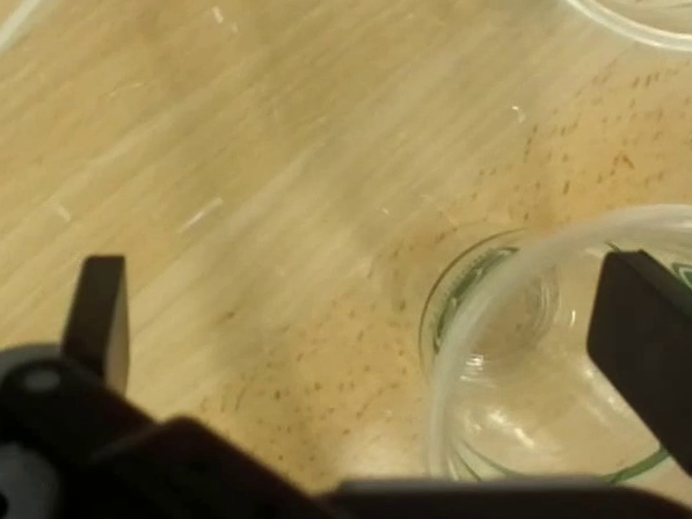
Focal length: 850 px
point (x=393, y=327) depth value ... 0.29 m
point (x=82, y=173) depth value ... 0.27 m
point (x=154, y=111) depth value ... 0.27 m
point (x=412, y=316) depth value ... 0.29 m
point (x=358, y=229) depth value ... 0.28 m
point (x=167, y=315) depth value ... 0.28 m
